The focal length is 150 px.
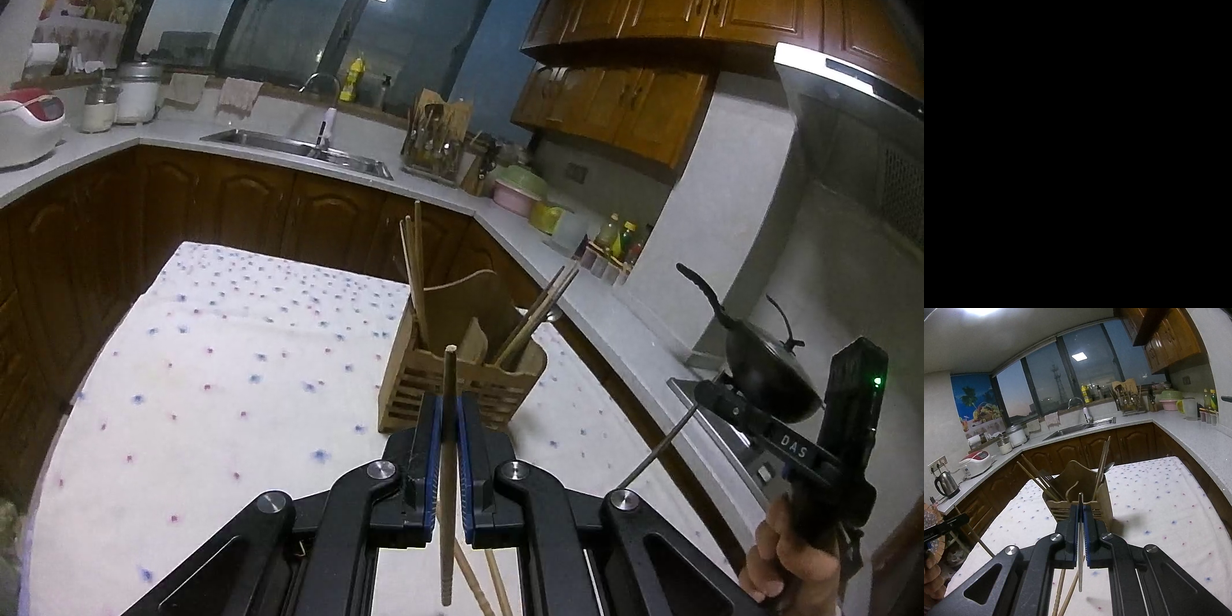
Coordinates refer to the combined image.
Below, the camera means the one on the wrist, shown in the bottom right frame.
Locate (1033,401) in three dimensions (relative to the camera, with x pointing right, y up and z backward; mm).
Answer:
(-691, 959, -2089)

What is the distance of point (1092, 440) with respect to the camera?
1384mm

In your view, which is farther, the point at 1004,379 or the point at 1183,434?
the point at 1004,379

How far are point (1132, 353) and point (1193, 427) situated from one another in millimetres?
1463

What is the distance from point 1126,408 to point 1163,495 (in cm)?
134.8

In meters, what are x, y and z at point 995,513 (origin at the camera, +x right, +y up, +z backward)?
(-0.756, -0.453, -1.116)

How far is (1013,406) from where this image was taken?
86.63 inches

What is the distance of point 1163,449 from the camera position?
980 mm

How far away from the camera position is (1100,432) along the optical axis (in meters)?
1.33

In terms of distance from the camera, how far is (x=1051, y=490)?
0.36 metres

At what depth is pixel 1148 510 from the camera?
1.177 ft

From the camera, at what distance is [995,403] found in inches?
82.26

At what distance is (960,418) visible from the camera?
1424 mm

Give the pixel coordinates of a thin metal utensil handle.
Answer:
(1080, 545)

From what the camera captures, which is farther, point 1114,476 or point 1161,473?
point 1114,476

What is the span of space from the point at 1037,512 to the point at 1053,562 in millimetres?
487

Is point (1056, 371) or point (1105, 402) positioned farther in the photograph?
point (1056, 371)

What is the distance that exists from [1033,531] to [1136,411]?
158.8 centimetres
